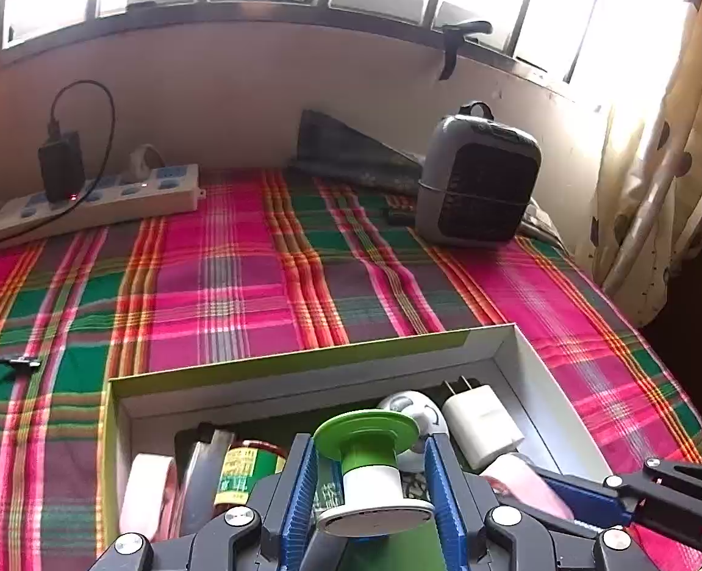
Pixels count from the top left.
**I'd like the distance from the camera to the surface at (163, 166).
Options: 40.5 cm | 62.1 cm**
40.5 cm

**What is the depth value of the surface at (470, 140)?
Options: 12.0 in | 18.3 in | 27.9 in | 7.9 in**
12.0 in

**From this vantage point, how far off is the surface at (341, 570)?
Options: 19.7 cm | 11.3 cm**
11.3 cm

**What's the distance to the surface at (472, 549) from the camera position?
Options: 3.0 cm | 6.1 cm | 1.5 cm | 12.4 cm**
6.1 cm

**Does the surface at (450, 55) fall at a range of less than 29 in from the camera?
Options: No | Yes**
Yes

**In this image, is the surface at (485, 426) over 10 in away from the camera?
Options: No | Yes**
No

